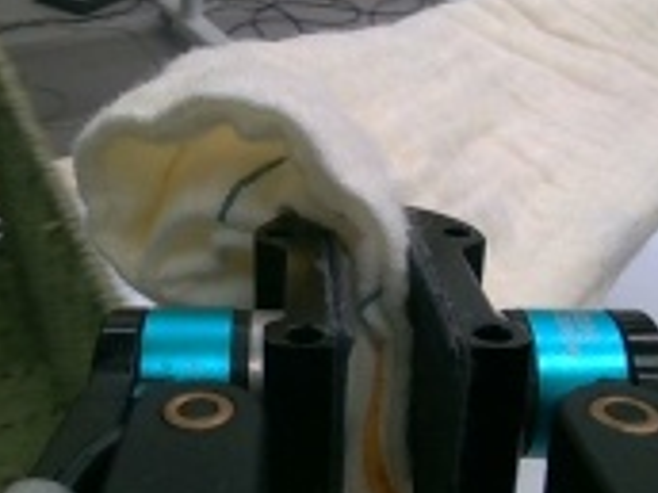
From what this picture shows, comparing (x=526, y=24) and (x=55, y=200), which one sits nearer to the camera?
(x=526, y=24)

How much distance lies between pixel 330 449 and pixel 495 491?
1.6cm

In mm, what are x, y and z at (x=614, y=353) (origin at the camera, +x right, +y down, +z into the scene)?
(28, 11, 83)

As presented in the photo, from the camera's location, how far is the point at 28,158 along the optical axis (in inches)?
11.52

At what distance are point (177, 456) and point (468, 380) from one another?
0.028m

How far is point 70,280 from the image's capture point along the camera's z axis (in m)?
0.271

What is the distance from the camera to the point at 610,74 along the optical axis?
224 millimetres

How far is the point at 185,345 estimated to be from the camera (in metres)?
0.083

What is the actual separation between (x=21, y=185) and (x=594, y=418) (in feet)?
0.937

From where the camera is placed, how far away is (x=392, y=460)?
9.3 centimetres

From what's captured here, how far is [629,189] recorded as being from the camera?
0.647ft

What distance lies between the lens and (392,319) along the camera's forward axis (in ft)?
0.312

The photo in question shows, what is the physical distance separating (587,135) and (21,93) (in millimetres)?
207

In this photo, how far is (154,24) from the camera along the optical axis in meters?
2.205

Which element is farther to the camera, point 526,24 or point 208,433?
point 526,24

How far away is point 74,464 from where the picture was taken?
0.069 metres

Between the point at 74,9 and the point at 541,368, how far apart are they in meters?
2.325

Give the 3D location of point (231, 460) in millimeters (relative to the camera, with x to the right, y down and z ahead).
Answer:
(-8, 16, 63)

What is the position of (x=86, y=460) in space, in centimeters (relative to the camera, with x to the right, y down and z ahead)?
(-2.1, 1.8, 6.9)

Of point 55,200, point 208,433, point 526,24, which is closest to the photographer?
point 208,433

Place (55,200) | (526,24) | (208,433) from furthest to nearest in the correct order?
(55,200)
(526,24)
(208,433)

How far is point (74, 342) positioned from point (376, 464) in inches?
8.70
